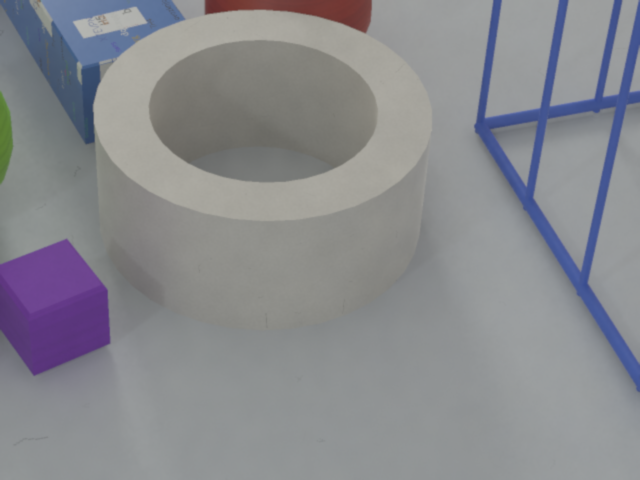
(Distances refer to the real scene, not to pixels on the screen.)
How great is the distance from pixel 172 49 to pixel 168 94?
1.6cm

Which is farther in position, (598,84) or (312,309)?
(598,84)

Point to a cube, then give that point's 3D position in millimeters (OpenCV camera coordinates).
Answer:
[52, 307], at (-82, 21, 510)

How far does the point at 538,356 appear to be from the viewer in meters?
0.541

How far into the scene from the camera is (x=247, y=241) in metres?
0.518

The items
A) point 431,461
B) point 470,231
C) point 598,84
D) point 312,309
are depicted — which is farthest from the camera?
point 598,84

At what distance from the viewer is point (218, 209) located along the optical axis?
51.4 centimetres

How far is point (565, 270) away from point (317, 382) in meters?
0.099

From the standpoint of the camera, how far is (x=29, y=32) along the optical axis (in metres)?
0.639

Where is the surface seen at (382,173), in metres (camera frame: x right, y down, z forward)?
(0.020, -0.021, 0.531)

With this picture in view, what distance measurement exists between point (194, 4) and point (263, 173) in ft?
0.356

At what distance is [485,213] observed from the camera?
592 millimetres

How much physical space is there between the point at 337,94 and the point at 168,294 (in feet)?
0.318

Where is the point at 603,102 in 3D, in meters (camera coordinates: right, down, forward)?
(0.108, -0.052, 0.635)

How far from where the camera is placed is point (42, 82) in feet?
2.083

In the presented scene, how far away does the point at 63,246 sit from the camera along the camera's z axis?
0.529 m

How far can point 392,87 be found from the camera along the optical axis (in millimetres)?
564

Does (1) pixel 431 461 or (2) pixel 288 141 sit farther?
(2) pixel 288 141
